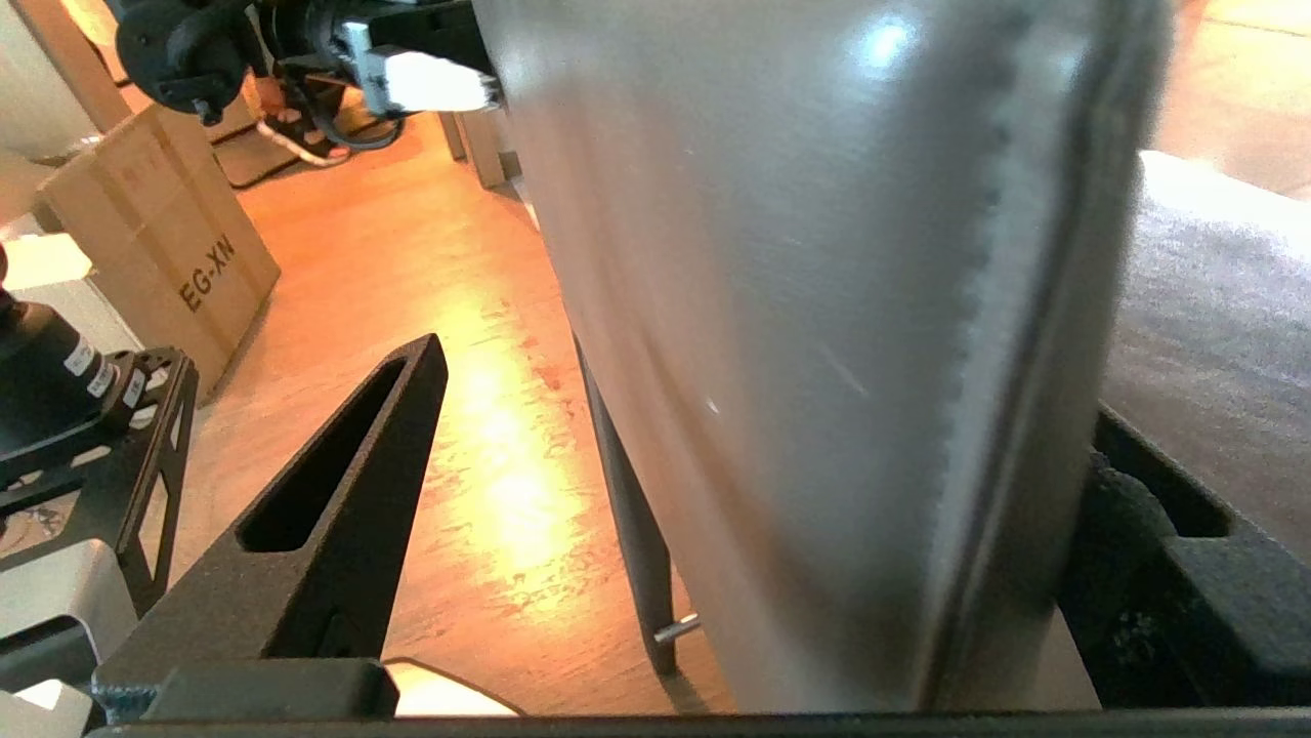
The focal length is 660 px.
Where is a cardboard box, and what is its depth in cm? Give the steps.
Pixel: (155, 224)
Opposite edges: (96, 144), (253, 334)
Apparent size = sqrt((253 - 96)^2 + (334 - 144)^2) = 246 px
Actual size: about 46.0 cm
Distance = focal length * actual size / apparent size = 660 * 46.0 / 246 = 123.4 cm
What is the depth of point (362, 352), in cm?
135.1
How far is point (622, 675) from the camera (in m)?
0.789
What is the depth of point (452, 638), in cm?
85.8
